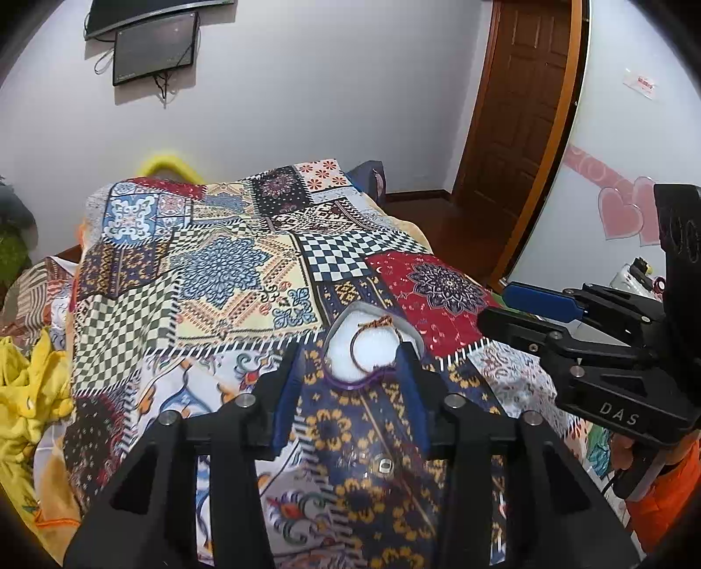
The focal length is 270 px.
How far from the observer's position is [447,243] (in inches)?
65.92

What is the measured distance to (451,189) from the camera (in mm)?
2088

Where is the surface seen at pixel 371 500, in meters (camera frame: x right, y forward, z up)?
(0.016, 0.162, -0.173)

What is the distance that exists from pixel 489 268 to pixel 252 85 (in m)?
1.681

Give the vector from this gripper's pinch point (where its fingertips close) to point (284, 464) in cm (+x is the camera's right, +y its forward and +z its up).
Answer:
(-5.4, 4.5, -11.1)

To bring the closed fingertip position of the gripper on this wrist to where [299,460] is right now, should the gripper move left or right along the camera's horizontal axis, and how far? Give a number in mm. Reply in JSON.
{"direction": "left", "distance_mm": 43}

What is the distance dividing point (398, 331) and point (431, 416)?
0.669 feet

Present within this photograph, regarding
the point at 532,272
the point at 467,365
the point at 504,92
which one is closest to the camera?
the point at 467,365

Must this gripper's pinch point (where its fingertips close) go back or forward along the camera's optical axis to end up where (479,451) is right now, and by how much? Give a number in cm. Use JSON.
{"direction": "back", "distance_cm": 7.8}

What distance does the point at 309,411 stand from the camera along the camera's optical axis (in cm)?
22.5

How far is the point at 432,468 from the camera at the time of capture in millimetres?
183

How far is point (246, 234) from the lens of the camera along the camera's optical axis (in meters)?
0.389

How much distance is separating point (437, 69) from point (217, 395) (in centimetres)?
201.4

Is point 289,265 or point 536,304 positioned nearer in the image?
point 536,304

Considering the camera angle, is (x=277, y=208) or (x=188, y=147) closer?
(x=277, y=208)

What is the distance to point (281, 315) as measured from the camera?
302 mm

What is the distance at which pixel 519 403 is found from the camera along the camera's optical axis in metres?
0.222

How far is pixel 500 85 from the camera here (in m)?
1.297

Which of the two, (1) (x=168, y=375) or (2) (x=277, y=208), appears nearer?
(1) (x=168, y=375)

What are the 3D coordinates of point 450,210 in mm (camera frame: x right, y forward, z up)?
(799, 2029, 579)

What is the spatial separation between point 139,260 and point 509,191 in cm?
199.0

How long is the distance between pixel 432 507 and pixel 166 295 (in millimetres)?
356

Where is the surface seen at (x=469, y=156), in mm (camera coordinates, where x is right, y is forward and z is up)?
(912, 1797, 981)

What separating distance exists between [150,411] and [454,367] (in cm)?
29.8

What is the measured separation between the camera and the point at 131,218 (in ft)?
1.367

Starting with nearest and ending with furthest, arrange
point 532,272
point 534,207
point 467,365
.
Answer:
point 467,365
point 534,207
point 532,272

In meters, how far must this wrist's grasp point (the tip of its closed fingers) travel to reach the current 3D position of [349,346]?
0.137
